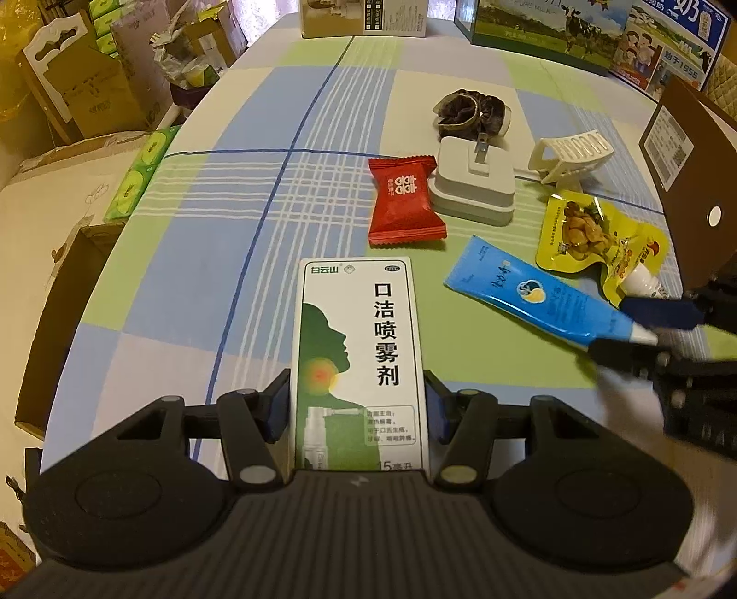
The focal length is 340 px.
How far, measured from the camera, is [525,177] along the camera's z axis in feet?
0.833

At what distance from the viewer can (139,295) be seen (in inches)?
7.78

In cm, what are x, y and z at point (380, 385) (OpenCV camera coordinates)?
(0.9, 3.7, 13.6)

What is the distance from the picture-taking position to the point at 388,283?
16.3 centimetres

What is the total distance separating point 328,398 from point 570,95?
1.588 ft

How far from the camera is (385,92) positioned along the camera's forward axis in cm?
31.4

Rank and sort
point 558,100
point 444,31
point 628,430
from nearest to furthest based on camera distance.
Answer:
1. point 628,430
2. point 558,100
3. point 444,31

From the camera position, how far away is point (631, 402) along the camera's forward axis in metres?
0.158

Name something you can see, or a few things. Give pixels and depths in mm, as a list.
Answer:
- red candy wrapper (403, 202): 209 mm
- desk (221, 230): 224 mm
- dark scrunchie (469, 110): 239 mm
- tube (539, 300): 187 mm
- spray box (359, 360): 143 mm
- white plug adapter (474, 182): 211 mm

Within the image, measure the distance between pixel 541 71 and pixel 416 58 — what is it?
0.198m

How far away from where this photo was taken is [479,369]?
175 millimetres

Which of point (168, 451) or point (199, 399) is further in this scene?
point (199, 399)

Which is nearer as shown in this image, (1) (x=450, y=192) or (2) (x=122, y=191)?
(1) (x=450, y=192)

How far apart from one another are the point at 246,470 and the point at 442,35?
59.1 centimetres

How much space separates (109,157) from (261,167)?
0.835 metres

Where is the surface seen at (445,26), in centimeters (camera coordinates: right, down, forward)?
(14.9, -45.9, 44.6)

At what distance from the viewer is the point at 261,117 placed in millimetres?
293

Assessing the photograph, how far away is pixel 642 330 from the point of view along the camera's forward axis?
149 millimetres
